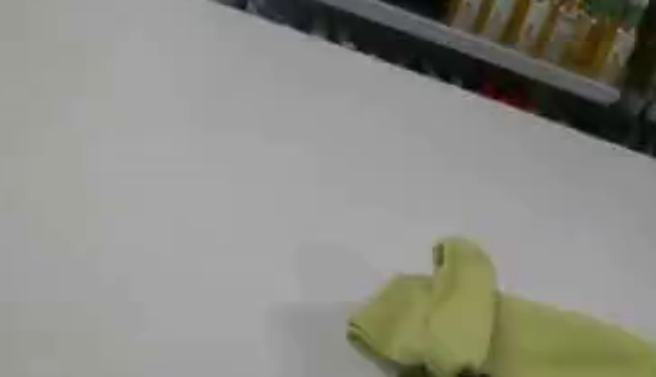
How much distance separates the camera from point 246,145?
0.368m

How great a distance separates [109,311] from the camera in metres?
0.221

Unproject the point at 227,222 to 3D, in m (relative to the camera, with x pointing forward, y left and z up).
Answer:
(0.291, 0.046, -0.017)

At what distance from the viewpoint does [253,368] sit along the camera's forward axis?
0.705 feet

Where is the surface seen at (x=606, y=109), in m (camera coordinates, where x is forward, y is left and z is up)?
(1.353, -0.659, 0.190)

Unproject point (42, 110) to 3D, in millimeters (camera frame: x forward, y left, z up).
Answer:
(334, 147, 39)

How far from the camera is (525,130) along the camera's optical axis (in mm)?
558

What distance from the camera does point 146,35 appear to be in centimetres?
47.8

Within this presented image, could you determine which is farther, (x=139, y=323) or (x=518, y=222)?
(x=518, y=222)

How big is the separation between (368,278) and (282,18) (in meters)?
1.299

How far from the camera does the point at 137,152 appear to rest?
32.4 cm

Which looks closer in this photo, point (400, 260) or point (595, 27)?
point (400, 260)

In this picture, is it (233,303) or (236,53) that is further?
(236,53)

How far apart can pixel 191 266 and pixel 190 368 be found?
0.057 metres

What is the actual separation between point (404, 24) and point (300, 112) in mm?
895

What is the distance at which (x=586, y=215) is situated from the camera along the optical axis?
0.432 m

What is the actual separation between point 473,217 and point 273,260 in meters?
0.153

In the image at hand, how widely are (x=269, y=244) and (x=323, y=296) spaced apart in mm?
40

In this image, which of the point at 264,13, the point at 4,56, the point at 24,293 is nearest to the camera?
the point at 24,293

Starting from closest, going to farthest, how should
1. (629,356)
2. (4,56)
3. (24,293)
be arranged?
(24,293) < (629,356) < (4,56)

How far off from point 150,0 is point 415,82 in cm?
24.6

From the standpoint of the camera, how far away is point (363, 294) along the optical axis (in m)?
0.271

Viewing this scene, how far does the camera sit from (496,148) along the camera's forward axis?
495mm
